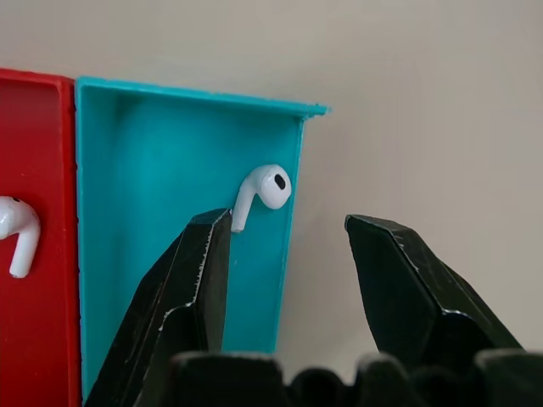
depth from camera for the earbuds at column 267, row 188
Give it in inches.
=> Approximately 4.5 in.
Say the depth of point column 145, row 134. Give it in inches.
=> Approximately 4.6 in.
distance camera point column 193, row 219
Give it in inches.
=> Approximately 3.8 in.
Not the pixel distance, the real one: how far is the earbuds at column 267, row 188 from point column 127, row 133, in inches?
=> Approximately 2.0 in.
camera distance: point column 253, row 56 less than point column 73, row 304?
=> No.
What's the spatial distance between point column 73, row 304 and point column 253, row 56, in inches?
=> Approximately 4.0 in.
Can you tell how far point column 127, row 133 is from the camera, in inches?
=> Approximately 4.5 in.
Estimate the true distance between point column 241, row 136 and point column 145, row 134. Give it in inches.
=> Approximately 1.3 in.
